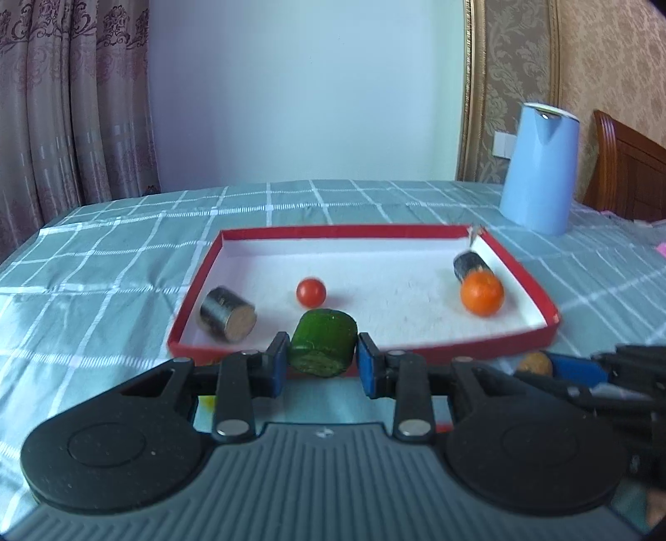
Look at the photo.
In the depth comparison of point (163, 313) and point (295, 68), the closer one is point (163, 313).
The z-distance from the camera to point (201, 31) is 872 mm.
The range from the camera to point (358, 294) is 292 mm.
